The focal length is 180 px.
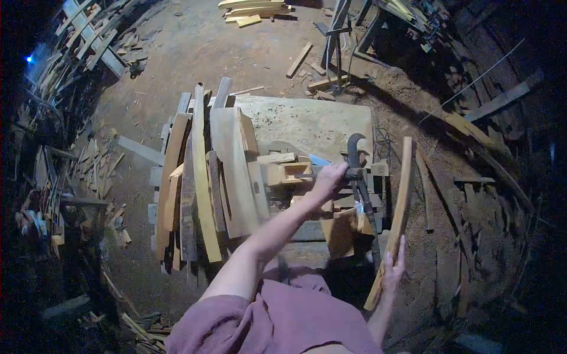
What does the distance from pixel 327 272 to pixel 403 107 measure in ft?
5.912

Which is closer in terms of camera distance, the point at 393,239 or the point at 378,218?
the point at 393,239

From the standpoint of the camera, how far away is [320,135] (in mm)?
707

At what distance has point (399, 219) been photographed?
1.119 feet

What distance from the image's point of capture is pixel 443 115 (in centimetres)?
149.0

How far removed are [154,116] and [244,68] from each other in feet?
3.135

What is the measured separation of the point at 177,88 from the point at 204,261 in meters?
1.551

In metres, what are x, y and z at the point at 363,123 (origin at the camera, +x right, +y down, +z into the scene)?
(0.356, -0.245, 0.732)

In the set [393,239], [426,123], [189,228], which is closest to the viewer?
[393,239]

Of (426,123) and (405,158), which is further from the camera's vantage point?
(426,123)

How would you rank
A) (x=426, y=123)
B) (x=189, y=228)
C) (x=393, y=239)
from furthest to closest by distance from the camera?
(x=426, y=123), (x=189, y=228), (x=393, y=239)

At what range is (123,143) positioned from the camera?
0.667 meters

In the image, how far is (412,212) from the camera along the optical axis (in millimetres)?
1278

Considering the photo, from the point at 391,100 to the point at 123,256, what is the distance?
309.6cm

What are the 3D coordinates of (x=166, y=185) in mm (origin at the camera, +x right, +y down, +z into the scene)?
(-395, 26, 524)

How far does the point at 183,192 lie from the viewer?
535 mm

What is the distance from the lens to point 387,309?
11.30 inches

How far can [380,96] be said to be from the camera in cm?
149.8

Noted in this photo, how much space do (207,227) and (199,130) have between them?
0.328m

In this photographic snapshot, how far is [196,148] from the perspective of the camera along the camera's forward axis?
1.820 ft

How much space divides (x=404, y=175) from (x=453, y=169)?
5.827ft

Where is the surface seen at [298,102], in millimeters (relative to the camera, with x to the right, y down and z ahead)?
(62, -320, 725)
